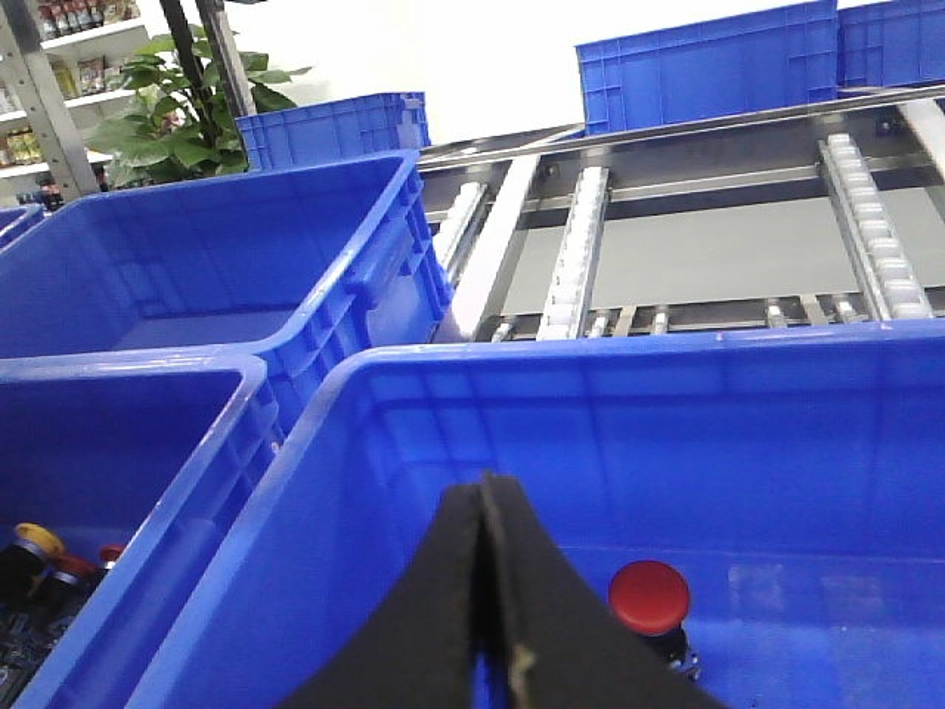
fingertips → the red button near (647, 594) - 27.1 cm.
